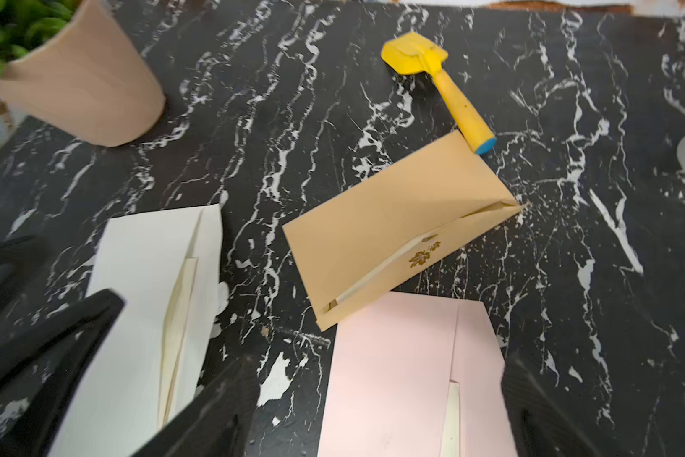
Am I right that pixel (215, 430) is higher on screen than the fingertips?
No.

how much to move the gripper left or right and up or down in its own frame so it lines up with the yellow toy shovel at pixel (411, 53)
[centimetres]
Shift 3.3 cm right and 9.2 cm up.

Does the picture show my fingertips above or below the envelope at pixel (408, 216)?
The fingertips appear below the envelope at pixel (408, 216) in the picture.

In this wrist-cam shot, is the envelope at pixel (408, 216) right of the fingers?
Yes.

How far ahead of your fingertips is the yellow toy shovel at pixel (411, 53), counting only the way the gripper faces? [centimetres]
I'd say 31.6 cm.

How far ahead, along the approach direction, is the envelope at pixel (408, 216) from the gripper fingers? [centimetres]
About 18.8 cm along the axis.

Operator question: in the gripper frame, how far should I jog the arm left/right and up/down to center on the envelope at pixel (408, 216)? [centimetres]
Move the gripper 2.5 cm right and 4.6 cm down.

